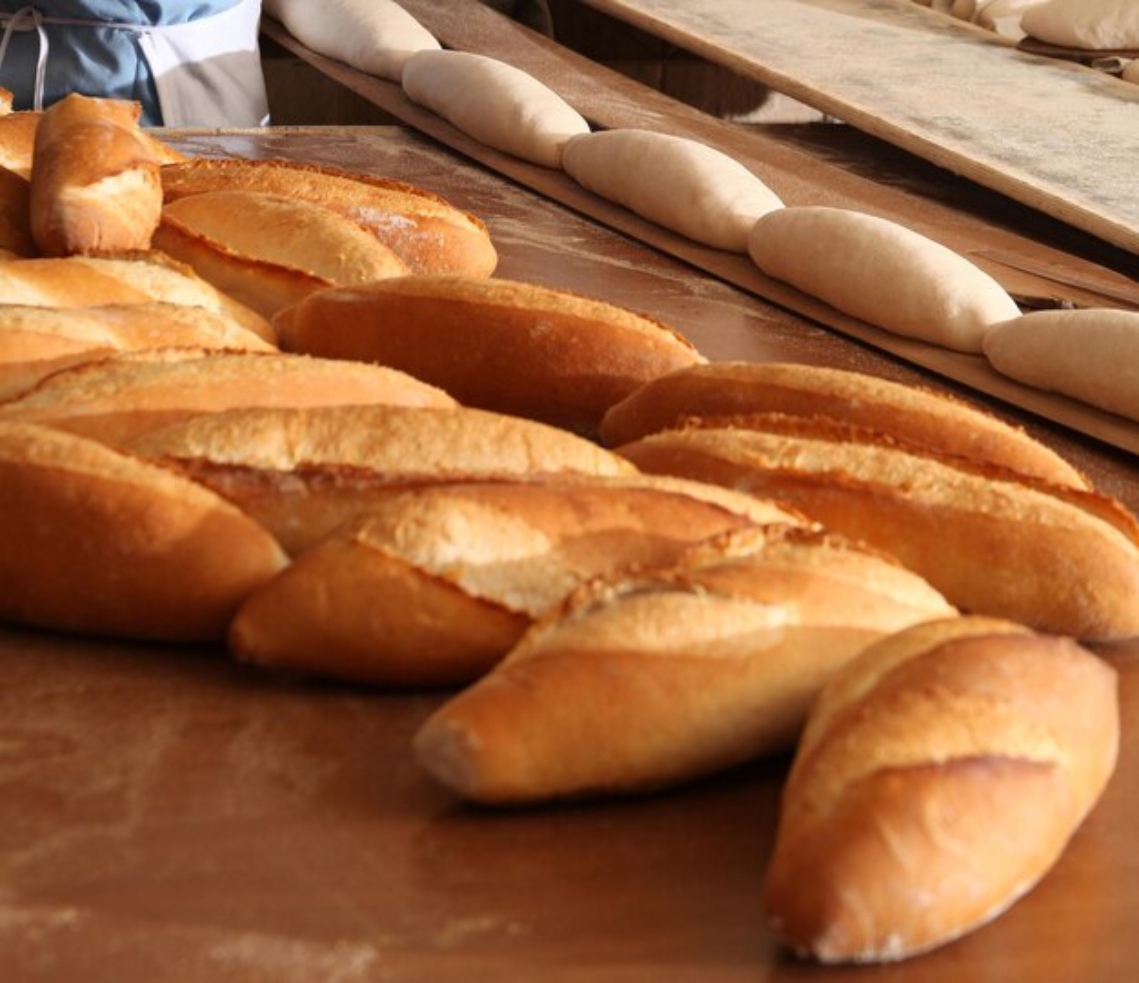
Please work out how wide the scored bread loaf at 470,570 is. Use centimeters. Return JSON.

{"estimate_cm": 9.0}

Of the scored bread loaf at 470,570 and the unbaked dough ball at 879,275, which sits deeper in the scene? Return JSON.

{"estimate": "unbaked dough ball"}

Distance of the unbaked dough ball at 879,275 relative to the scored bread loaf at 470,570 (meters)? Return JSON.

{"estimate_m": 0.861}

